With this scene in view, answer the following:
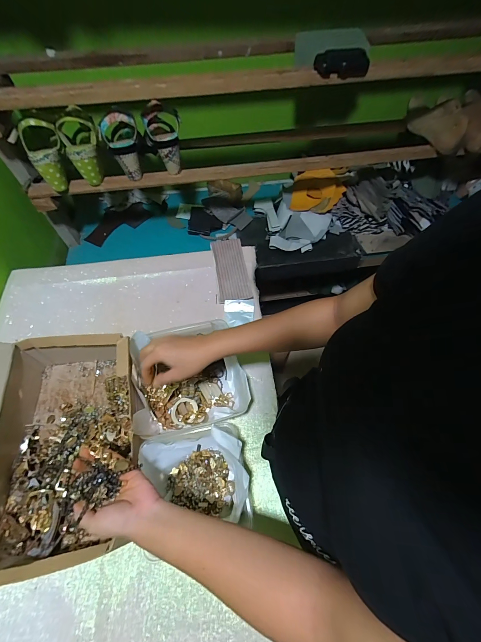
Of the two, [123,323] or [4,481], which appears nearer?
[4,481]

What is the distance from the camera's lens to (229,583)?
0.921 feet

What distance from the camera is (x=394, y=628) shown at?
0.554ft

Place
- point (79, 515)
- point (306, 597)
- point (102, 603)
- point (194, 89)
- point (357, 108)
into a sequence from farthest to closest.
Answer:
point (357, 108) → point (194, 89) → point (102, 603) → point (79, 515) → point (306, 597)

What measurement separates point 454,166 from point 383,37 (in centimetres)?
64.6

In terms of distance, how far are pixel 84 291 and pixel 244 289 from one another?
1.283ft

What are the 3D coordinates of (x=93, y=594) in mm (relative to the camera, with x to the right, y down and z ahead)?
(-220, 409, 416)

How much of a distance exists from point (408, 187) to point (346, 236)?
0.299 m

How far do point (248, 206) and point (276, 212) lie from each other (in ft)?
0.350

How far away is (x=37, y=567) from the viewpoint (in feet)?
1.151

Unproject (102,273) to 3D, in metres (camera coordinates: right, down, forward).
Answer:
(-0.349, -0.119, 0.700)

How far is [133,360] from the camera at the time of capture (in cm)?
52.4

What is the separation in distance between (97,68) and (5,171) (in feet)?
1.124

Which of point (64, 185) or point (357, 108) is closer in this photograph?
point (64, 185)

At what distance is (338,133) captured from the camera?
0.881 meters

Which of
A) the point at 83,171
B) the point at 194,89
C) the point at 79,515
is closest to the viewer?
the point at 79,515

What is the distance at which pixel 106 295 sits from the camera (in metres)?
0.679

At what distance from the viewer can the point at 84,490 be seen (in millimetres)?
354

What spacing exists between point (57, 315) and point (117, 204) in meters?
0.586

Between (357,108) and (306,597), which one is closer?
(306,597)

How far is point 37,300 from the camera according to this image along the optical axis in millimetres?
662

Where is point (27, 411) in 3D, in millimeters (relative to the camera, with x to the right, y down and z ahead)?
(-396, 168, 516)

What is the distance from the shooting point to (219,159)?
38.18 inches
